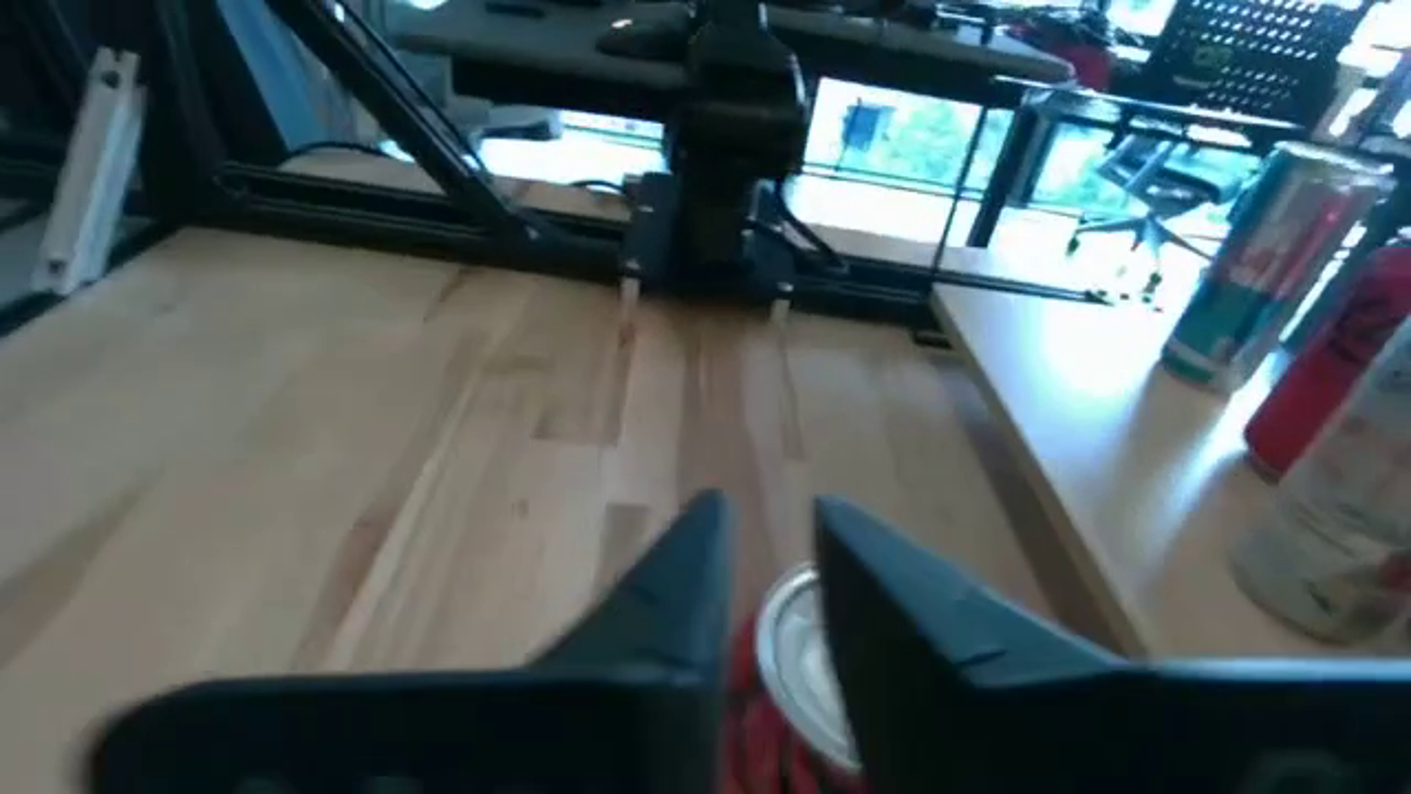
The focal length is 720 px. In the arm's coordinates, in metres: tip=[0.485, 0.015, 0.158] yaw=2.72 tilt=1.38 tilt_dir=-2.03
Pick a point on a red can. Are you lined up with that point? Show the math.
Red can: at (1326, 371)
Where the gripper would land, going straight down: (736, 694)
Offset right in the image ≈ 0.286 m
Offset up in the image ≈ 0.204 m
Image right, in the arm's axes = (cos(yaw), sin(yaw)) = (cos(2.72), sin(2.72)) = (-0.912, 0.409)
Image up, in the arm's axes = (-sin(yaw), cos(yaw)) = (-0.409, -0.912)
Move = offset right × image right + offset up × image up = 0.286 × (-0.912, 0.409) + 0.204 × (-0.409, -0.912) = (-0.344, -0.069) m
Goal = tip + move = (0.485, 0.015) + (-0.344, -0.069) = (0.141, -0.054) m
Length of the move = √((-0.344)² + (-0.069)²) = 0.351 m
Lined up (within 0.02 m)? 0.351 ≥ 0.02, so no
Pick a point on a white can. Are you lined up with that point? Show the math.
White can: at (1319, 561)
Where the gripper would land, going straight down: (736, 694)
Offset right in the image ≈ 0.228 m
Offset up in the image ≈ 0.105 m
Image right, in the arm's axes = (cos(yaw), sin(yaw)) = (cos(2.72), sin(2.72)) = (-0.912, 0.409)
Image up, in the arm's axes = (-sin(yaw), cos(yaw)) = (-0.409, -0.912)
Move = offset right × image right + offset up × image up = 0.228 × (-0.912, 0.409) + 0.105 × (-0.409, -0.912) = (-0.251, -0.003) m
Goal = tip + move = (0.485, 0.015) + (-0.251, -0.003) = (0.234, 0.012) m
Length of the move = √((-0.251)² + (-0.003)²) = 0.251 m
Lined up (within 0.02 m)? 0.251 ≥ 0.02, so no
